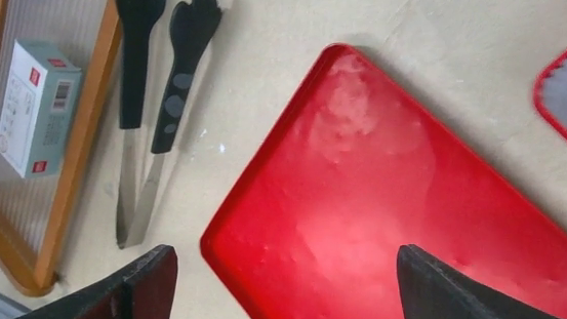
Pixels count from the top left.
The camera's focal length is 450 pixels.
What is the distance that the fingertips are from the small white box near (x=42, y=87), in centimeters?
32.0
